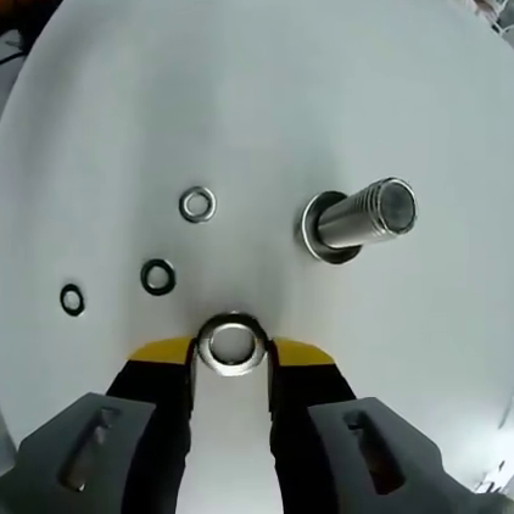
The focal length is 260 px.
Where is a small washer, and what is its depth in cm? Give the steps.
Pixel: (197, 191)
Edge pixels: (179, 205), (216, 205)
Size in the image = 216 - 179 = 37 px
Real size ~ 1.9 cm
Depth = focal length * real size / size in the image = 260 * 1.9 / 37 = 13.4 cm
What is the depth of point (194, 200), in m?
0.133
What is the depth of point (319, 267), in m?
0.127
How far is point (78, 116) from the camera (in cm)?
14.3
